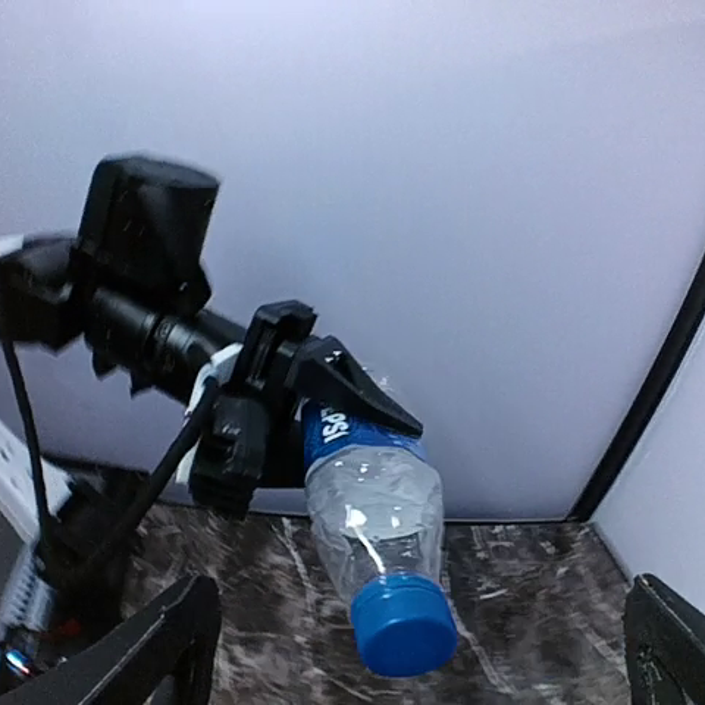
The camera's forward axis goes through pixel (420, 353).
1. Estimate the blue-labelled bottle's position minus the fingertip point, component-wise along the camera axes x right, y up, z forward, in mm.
-18, 2, 87
